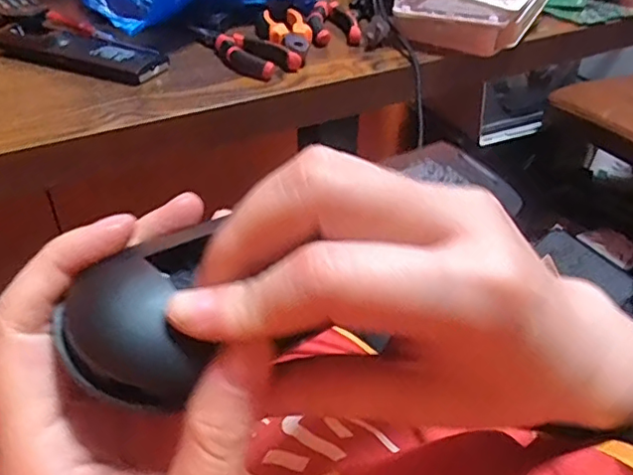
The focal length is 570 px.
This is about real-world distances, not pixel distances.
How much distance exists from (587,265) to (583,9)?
2.013ft

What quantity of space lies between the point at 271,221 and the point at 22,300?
0.064 m

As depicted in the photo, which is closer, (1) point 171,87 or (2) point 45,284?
(2) point 45,284

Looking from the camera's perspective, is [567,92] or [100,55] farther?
[567,92]

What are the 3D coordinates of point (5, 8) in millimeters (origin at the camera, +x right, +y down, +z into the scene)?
(-334, -246, 616)

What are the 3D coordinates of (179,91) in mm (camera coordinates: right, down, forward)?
(-122, -130, 511)

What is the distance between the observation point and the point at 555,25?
2.227 ft

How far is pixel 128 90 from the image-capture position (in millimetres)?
509

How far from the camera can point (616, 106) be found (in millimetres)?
1138

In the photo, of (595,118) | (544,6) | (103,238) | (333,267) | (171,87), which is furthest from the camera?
(595,118)

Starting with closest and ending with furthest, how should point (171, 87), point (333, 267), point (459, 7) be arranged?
point (333, 267)
point (171, 87)
point (459, 7)

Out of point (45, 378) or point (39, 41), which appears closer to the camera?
point (45, 378)

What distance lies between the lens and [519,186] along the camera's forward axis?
5.493 ft

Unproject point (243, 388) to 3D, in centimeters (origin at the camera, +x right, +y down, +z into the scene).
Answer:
(-1.7, 3.5, 13.4)

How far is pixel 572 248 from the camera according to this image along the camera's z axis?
3.952 feet

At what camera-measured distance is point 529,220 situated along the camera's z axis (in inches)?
68.64

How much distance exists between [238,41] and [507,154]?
3.997 ft

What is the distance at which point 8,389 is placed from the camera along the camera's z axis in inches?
5.27

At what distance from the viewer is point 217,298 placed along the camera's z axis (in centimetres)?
13.3

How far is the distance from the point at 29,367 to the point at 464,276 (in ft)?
0.341

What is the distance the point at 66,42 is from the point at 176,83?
0.130 m

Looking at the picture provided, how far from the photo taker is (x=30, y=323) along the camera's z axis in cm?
13.9

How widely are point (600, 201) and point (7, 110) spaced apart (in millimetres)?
1367
